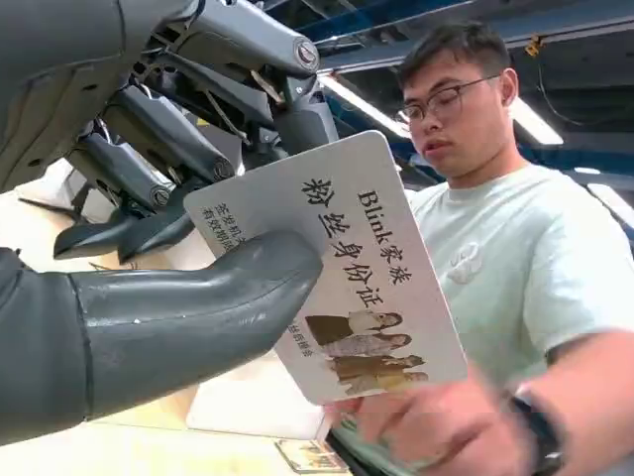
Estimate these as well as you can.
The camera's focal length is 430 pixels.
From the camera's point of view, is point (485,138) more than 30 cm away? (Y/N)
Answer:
Y.
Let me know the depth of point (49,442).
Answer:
Around 34.9 cm.
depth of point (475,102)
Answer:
Around 65.3 cm.
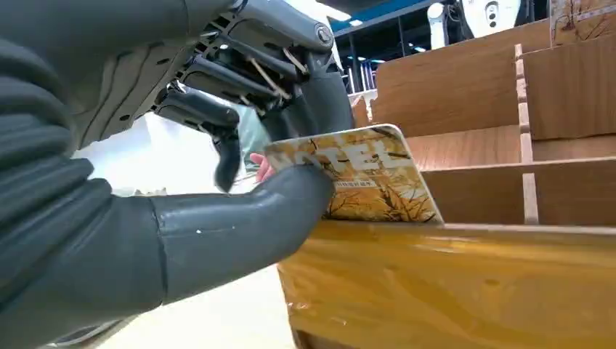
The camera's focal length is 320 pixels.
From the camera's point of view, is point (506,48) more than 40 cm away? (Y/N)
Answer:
N.
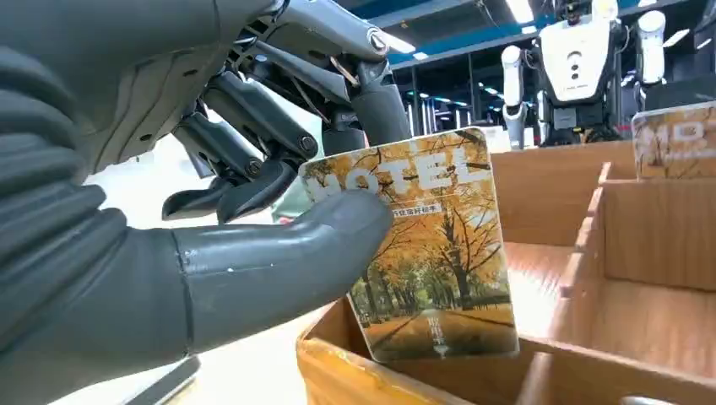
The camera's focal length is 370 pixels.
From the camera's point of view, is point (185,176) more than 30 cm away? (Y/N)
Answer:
Y.
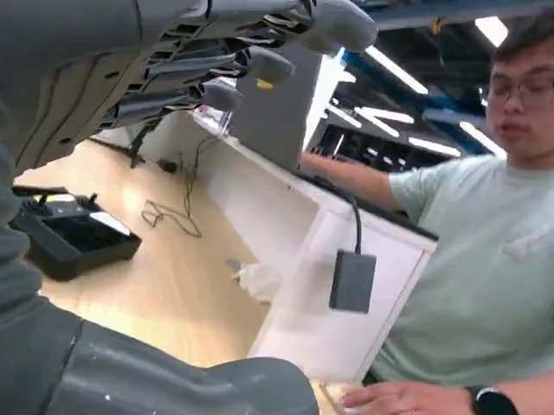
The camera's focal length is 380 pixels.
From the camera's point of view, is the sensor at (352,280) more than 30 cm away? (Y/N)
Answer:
Y.
